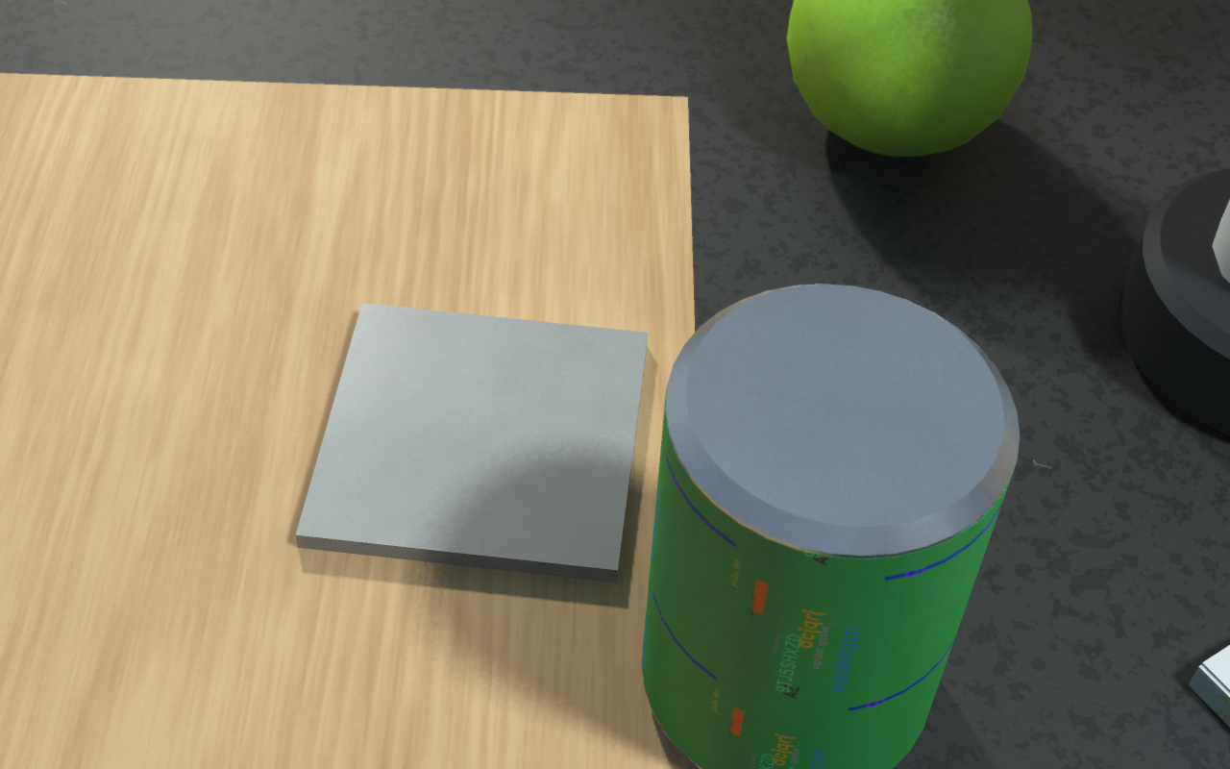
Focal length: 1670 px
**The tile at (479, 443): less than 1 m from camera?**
Yes

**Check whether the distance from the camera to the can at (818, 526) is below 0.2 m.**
No

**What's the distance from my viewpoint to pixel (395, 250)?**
0.526 m

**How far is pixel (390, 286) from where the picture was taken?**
0.516 m

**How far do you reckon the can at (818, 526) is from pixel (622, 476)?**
0.143 m

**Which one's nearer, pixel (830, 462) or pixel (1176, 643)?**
Pixel (830, 462)

